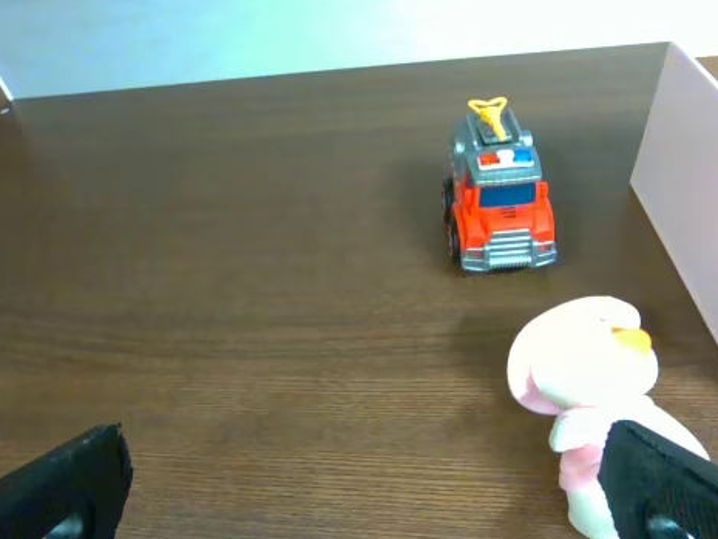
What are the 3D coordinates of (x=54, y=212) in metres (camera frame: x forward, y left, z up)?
(0.447, 0.269, 0.051)

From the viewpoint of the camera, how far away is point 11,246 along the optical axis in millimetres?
417

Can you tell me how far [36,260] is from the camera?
39.7 cm

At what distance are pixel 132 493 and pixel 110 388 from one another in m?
0.072

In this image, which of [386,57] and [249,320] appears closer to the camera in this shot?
[249,320]

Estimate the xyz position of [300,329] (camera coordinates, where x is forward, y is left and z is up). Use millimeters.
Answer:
(305, 36, -37)

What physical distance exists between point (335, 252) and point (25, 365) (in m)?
0.210

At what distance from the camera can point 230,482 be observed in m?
0.240

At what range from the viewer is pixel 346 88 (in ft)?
1.817

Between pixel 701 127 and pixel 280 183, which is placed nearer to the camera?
pixel 701 127

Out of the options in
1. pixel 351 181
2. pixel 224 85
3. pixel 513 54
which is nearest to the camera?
pixel 351 181

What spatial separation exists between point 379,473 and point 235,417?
84mm

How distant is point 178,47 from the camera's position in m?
0.607

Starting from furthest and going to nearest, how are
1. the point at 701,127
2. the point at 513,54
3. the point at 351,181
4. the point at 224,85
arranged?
the point at 224,85
the point at 513,54
the point at 351,181
the point at 701,127

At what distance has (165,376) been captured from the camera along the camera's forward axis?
0.294m

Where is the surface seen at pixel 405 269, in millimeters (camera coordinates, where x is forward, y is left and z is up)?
(332, -31, 0)

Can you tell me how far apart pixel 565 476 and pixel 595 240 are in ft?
0.583

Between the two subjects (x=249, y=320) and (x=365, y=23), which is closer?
(x=249, y=320)

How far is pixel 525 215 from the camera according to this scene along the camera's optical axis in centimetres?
29.1

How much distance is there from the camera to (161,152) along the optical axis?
0.501 meters

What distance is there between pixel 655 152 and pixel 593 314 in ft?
0.545

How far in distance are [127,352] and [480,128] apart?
10.17 inches

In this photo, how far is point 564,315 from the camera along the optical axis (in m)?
0.229
